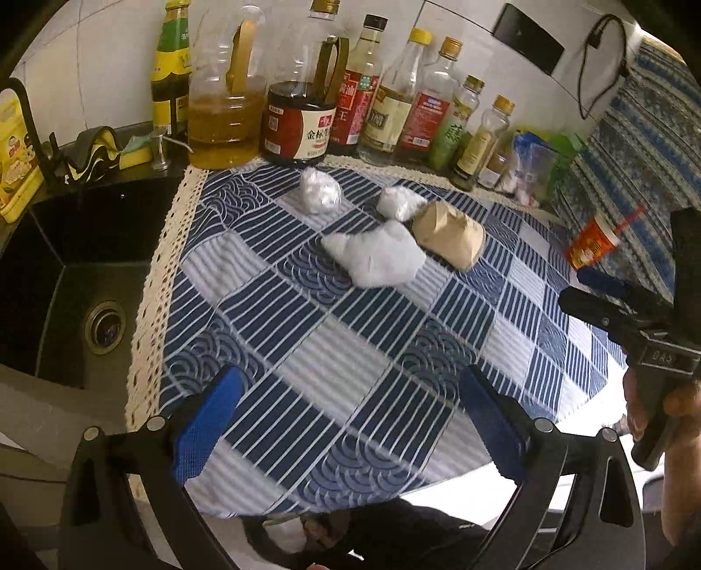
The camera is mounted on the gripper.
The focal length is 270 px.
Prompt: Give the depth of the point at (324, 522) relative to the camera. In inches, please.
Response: about 6.1 in

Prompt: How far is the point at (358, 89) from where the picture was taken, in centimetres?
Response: about 31.1 cm

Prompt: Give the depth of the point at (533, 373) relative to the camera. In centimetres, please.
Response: about 27.5 cm

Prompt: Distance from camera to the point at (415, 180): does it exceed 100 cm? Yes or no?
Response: no

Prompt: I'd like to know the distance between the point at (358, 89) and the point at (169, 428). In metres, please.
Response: about 0.423 m

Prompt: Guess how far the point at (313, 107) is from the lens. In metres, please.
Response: about 0.288 m

